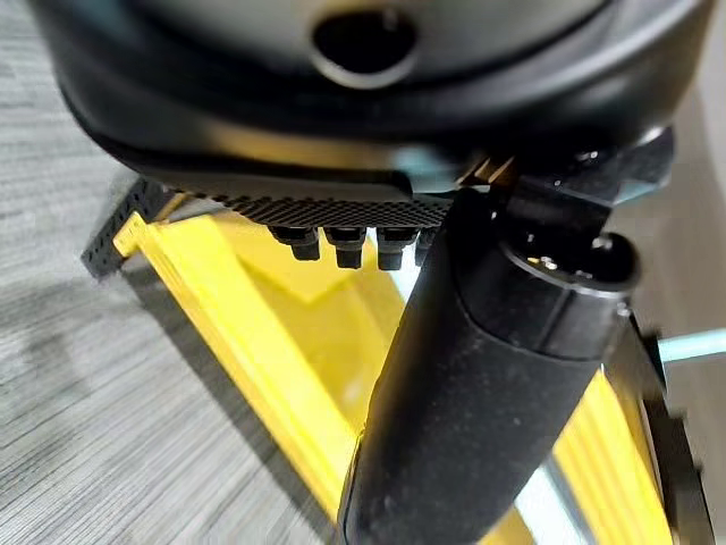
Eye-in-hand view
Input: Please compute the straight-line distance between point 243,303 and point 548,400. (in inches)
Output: 19.7 inches
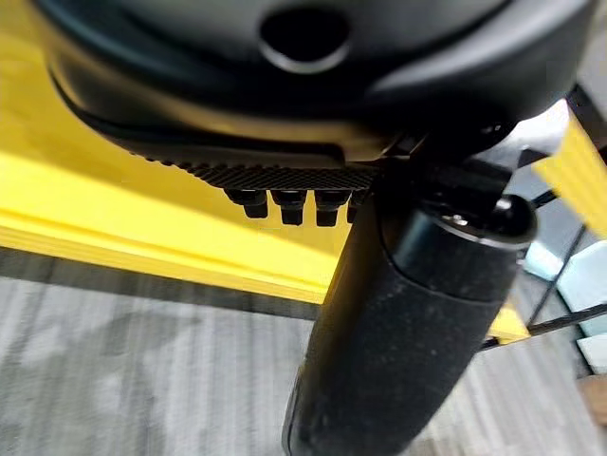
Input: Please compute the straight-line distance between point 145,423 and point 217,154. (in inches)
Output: 20.2 inches
